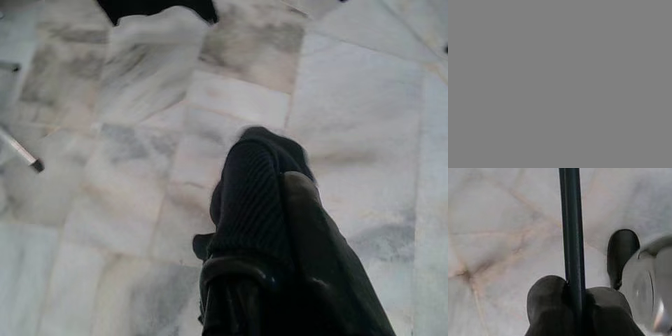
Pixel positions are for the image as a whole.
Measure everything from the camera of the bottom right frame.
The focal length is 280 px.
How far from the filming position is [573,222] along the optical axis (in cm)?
8.5

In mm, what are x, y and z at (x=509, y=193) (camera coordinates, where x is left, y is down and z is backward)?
(117, -131, -635)

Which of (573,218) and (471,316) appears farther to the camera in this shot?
(471,316)

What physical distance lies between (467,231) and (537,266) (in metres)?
0.189

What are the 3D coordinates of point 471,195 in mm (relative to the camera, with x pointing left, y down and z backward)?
(207, -131, -647)

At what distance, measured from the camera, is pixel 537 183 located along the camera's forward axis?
627mm

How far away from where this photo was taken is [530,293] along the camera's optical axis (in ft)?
0.323

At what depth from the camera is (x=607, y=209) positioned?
0.618 meters

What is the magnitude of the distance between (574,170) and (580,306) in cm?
4.1

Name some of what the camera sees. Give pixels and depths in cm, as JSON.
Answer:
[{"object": "thin dark rod", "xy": [569, 207], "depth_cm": 8.5}]

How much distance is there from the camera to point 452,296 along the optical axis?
65.5cm

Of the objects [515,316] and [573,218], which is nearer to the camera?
[573,218]

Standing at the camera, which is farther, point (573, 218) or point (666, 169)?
point (666, 169)

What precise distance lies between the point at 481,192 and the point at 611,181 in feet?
0.972

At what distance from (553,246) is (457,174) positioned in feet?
0.912

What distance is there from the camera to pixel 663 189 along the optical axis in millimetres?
607

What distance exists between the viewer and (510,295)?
64.0 cm

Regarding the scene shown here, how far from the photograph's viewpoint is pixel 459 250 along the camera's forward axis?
2.143 feet
